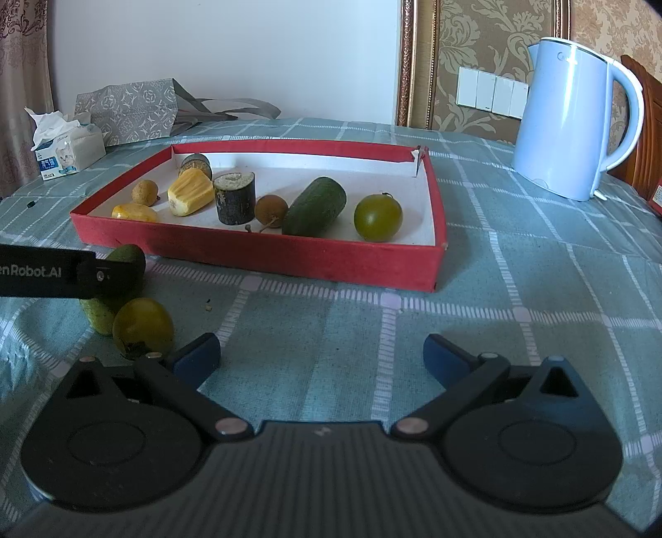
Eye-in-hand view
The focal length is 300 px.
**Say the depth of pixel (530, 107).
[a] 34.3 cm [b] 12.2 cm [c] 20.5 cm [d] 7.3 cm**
a

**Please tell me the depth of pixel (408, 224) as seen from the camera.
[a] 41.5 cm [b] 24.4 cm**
b

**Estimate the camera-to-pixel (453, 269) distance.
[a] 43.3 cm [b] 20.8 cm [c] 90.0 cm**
b

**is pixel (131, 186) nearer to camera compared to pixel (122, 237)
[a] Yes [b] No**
b

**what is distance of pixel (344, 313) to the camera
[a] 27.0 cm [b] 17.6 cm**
b

